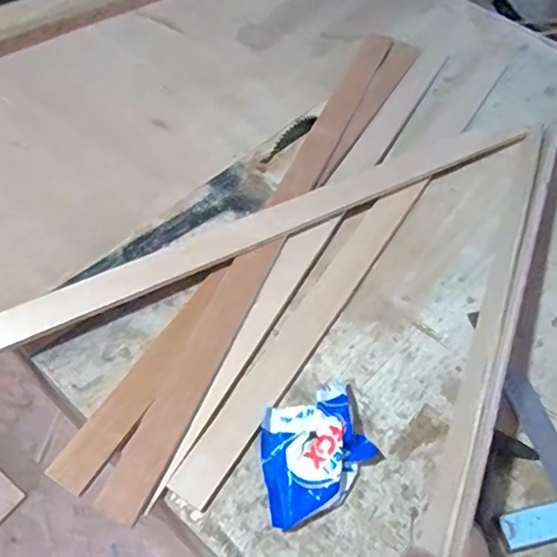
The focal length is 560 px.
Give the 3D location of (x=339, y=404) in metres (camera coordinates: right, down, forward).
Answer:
(0.074, 0.153, 0.682)

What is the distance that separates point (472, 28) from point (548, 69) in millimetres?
248

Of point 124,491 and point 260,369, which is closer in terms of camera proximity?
point 124,491

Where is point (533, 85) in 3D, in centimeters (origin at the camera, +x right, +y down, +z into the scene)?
(52.9, -40.1, 116.6)

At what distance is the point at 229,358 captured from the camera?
744 mm

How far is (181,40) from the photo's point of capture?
1.211 meters

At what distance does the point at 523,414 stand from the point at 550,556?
16.7 cm

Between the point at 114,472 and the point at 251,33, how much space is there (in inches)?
39.51

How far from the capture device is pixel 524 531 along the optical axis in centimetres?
63.8

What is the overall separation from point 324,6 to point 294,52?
170mm

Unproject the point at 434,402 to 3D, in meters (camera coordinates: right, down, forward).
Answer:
(0.203, 0.162, 0.732)

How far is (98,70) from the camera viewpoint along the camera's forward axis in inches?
45.48

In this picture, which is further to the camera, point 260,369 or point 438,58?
point 438,58

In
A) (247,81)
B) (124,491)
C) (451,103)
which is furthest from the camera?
(247,81)

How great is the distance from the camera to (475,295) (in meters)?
0.836

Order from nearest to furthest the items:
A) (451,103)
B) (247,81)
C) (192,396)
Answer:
1. (192,396)
2. (451,103)
3. (247,81)

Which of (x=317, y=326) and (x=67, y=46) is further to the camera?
(x=67, y=46)

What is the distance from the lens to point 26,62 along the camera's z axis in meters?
1.112

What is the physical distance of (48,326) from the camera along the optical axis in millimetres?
718

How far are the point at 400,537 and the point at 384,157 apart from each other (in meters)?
0.626

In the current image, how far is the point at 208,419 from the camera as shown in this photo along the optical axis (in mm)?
696

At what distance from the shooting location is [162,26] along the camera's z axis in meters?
1.210

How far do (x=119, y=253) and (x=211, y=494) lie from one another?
0.379 metres
